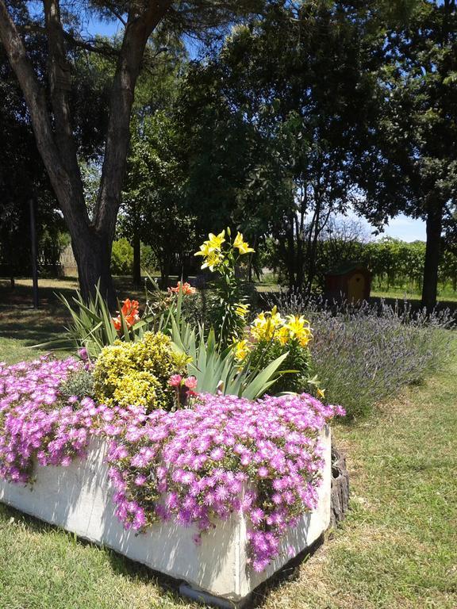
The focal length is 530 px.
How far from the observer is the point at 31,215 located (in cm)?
1168

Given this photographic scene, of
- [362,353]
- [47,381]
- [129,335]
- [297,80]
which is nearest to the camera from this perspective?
[47,381]

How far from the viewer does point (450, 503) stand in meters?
3.36

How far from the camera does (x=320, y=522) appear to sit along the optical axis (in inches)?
112

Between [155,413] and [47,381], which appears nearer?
[155,413]

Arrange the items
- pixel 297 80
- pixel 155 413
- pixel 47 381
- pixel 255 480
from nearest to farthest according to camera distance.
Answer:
pixel 255 480
pixel 155 413
pixel 47 381
pixel 297 80

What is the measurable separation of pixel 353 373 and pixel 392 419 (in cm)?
59

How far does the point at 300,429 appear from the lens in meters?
2.68

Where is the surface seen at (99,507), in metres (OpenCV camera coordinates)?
(-0.67, 1.05, 2.71)

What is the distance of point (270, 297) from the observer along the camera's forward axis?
12188 mm

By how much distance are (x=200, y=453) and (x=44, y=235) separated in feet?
77.9

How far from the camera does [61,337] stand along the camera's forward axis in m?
8.23

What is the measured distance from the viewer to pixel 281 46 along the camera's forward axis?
1125 cm

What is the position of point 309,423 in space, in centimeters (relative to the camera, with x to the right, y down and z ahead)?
(41, 61, 270)

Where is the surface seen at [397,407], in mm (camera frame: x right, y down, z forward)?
(1724, 1054, 5348)

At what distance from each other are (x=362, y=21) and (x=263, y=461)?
1023 centimetres

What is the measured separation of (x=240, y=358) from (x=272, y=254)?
10101 millimetres

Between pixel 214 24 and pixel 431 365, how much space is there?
27.1ft

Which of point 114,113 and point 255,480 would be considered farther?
point 114,113

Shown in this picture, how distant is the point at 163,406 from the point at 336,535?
1232mm

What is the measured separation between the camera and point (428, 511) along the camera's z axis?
10.6 feet

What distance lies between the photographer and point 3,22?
29.0 feet

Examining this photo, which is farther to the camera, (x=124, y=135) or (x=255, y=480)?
(x=124, y=135)
